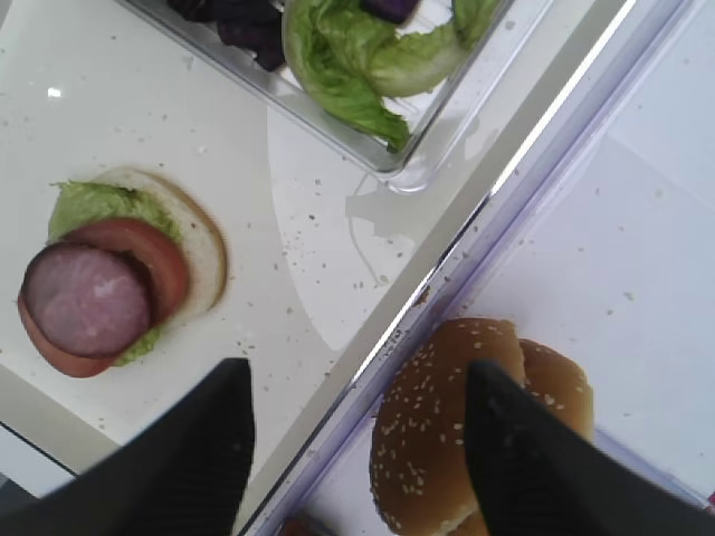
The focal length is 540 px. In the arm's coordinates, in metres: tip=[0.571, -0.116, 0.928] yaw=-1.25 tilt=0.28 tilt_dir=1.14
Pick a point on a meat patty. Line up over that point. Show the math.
Meat patty: pixel (85, 296)
Spot straight below the gripper: (420, 261)
Offset right in the image ≈ -0.149 m
Offset up in the image ≈ -0.015 m
Image right, in the arm's axes = (cos(yaw), sin(yaw)) = (cos(-1.25), sin(-1.25)) = (0.315, -0.949)
Image up, in the arm's axes = (-sin(yaw), cos(yaw)) = (0.949, 0.315)
Move = offset right * image right + offset up * image up = -0.149 * (0.315, -0.949) + (-0.015) * (0.949, 0.315) = (-0.061, 0.137) m
New position = tip + move = (0.571, -0.116) + (-0.061, 0.137) = (0.510, 0.021) m
Distance to move = sqrt((-0.061)^2 + 0.137^2) = 0.150 m
Already lined up (within 0.02 m)? 0.150 >= 0.02, so no
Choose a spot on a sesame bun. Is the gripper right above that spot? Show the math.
Sesame bun: pixel (556, 382)
Spot straight below the gripper: (420, 261)
Offset right in the image ≈ 0.056 m
Offset up in the image ≈ -0.031 m
Image right, in the arm's axes = (cos(yaw), sin(yaw)) = (cos(-1.25), sin(-1.25)) = (0.315, -0.949)
Image up, in the arm's axes = (-sin(yaw), cos(yaw)) = (0.949, 0.315)
Move = offset right * image right + offset up * image up = 0.056 * (0.315, -0.949) + (-0.031) * (0.949, 0.315) = (-0.012, -0.063) m
New position = tip + move = (0.571, -0.116) + (-0.012, -0.063) = (0.559, -0.179) m
Distance to move = sqrt((-0.012)^2 + (-0.063)^2) = 0.064 m
Lined up (within 0.02 m)? 0.064 >= 0.02, so no
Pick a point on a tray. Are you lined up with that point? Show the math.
Tray: pixel (440, 114)
Spot straight below the gripper: (420, 261)
Offset right in the image ≈ 0.009 m
Offset up in the image ≈ 0.066 m
Image right, in the arm's axes = (cos(yaw), sin(yaw)) = (cos(-1.25), sin(-1.25)) = (0.315, -0.949)
Image up, in the arm's axes = (-sin(yaw), cos(yaw)) = (0.949, 0.315)
Move = offset right * image right + offset up * image up = 0.009 * (0.315, -0.949) + 0.066 * (0.949, 0.315) = (0.065, 0.012) m
New position = tip + move = (0.571, -0.116) + (0.065, 0.012) = (0.636, -0.104) m
Distance to move = sqrt(0.065^2 + 0.012^2) = 0.066 m
Lined up (within 0.02 m)? 0.066 >= 0.02, so no
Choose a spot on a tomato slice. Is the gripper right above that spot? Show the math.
Tomato slice: pixel (123, 235)
Spot straight below the gripper: (420, 261)
Offset right in the image ≈ -0.135 m
Offset up in the image ≈ 0.013 m
Image right, in the arm's axes = (cos(yaw), sin(yaw)) = (cos(-1.25), sin(-1.25)) = (0.315, -0.949)
Image up, in the arm's axes = (-sin(yaw), cos(yaw)) = (0.949, 0.315)
Move = offset right * image right + offset up * image up = -0.135 * (0.315, -0.949) + 0.013 * (0.949, 0.315) = (-0.030, 0.132) m
New position = tip + move = (0.571, -0.116) + (-0.030, 0.132) = (0.541, 0.016) m
Distance to move = sqrt((-0.030)^2 + 0.132^2) = 0.135 m
Lined up (within 0.02 m)? 0.135 >= 0.02, so no
